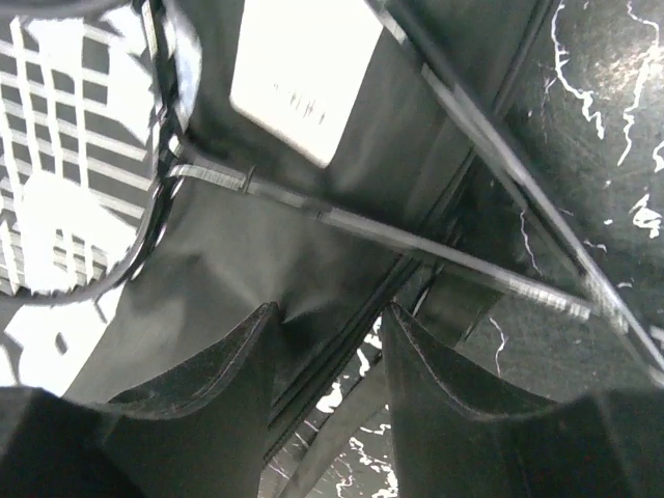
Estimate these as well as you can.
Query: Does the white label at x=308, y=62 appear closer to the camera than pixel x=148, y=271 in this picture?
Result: Yes
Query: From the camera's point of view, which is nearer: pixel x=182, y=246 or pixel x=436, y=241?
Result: Pixel x=436, y=241
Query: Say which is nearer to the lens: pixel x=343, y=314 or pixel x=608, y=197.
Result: Pixel x=608, y=197
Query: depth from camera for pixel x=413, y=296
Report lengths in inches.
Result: 6.4 inches
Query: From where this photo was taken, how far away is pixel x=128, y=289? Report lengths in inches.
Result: 7.3 inches
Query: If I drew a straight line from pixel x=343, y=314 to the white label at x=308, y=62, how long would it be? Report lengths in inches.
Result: 3.3 inches
